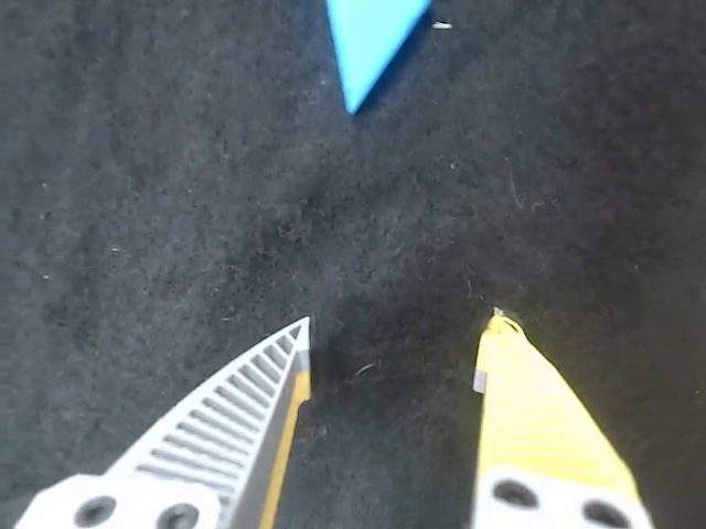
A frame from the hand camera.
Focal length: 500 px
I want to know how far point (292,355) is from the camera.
Estimated at 110 mm.
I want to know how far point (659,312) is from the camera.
Estimated at 136 mm.
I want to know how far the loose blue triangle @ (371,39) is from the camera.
Estimated at 125 mm.
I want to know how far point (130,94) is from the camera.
Estimated at 130 mm.
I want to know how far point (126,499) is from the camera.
Estimated at 70 mm.
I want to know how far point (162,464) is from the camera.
Estimated at 81 mm.
